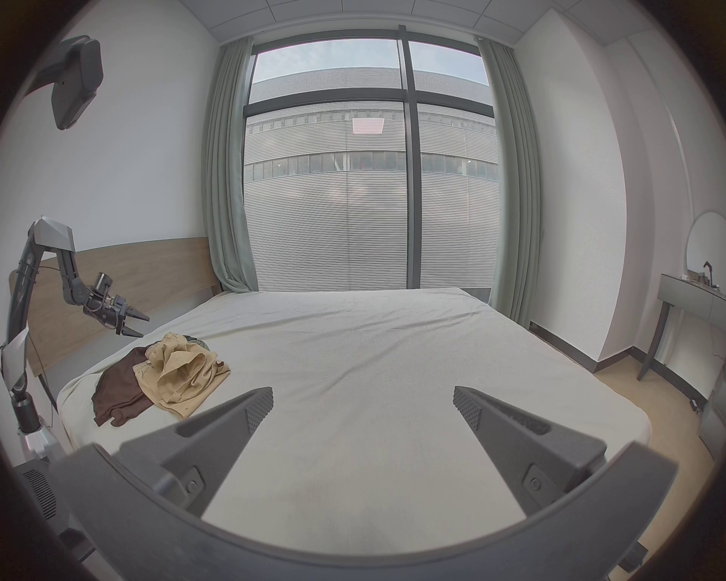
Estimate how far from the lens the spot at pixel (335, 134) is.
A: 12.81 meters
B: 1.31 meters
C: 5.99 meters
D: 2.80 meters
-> B
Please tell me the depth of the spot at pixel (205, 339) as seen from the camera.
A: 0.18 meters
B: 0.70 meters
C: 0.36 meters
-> B
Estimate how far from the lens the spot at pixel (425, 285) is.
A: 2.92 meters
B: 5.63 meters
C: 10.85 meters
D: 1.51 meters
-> D
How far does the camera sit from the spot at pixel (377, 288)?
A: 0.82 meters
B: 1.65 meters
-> B
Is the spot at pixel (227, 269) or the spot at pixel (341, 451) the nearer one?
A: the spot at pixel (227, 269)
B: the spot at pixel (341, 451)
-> B
